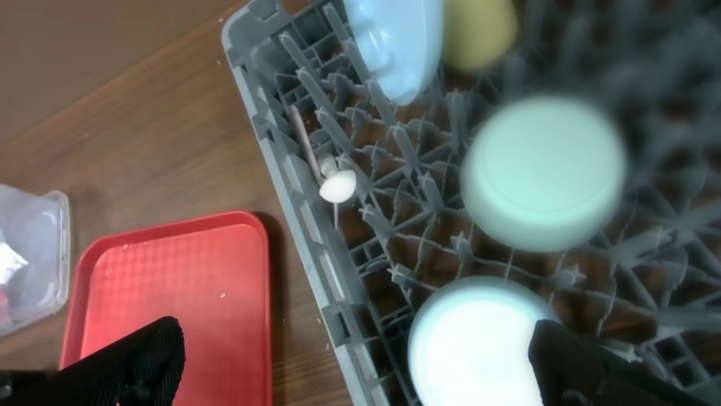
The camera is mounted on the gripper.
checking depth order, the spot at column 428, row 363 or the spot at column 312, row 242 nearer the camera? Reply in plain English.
Comparing the spot at column 428, row 363 with the spot at column 312, row 242, the nearer to the camera is the spot at column 428, row 363.
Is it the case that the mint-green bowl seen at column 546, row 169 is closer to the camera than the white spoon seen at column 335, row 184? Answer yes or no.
yes
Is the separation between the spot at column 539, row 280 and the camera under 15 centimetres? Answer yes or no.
no
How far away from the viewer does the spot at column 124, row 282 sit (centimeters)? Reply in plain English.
Looking through the camera, the spot at column 124, row 282 is about 47.1 centimetres away.
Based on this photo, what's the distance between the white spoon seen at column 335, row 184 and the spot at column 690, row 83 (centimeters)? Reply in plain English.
distance from the white spoon seen at column 335, row 184 to the spot at column 690, row 83 is roughly 31.6 centimetres
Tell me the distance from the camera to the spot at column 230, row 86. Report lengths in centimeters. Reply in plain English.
Along the camera's viewing axis, the spot at column 230, row 86 is 51.0 centimetres out.
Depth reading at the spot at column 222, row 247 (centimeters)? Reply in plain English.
In camera coordinates, the spot at column 222, row 247 has a depth of 43.5 centimetres.
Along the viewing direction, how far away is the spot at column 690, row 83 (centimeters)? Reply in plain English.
The spot at column 690, row 83 has a depth from the camera of 31.1 centimetres.
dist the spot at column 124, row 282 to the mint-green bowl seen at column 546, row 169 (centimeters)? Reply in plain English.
The segment joining the spot at column 124, row 282 and the mint-green bowl seen at column 546, row 169 has a length of 50.2 centimetres.
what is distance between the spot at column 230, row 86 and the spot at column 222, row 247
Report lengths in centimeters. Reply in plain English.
The spot at column 230, row 86 and the spot at column 222, row 247 sit about 22.9 centimetres from each other.
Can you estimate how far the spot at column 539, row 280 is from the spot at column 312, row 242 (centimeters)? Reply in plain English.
In the real scene, the spot at column 312, row 242 and the spot at column 539, row 280 are separated by 19.0 centimetres, point to point.
